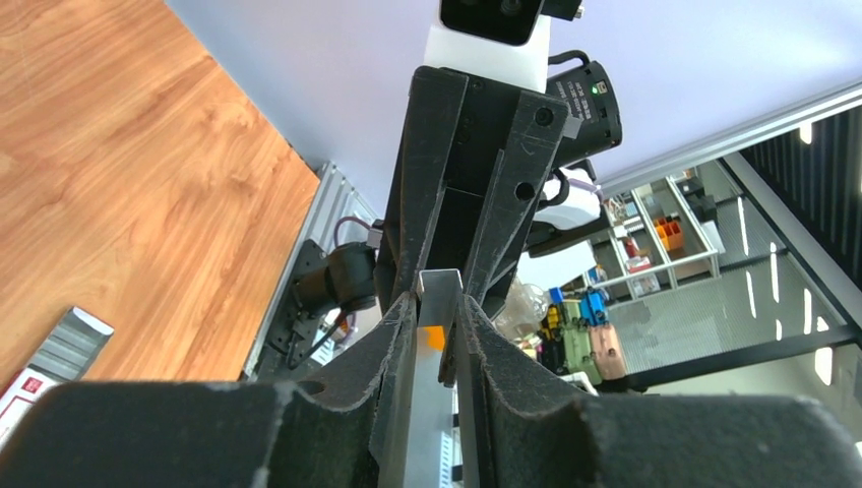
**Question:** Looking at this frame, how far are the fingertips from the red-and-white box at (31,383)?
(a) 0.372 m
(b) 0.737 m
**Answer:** a

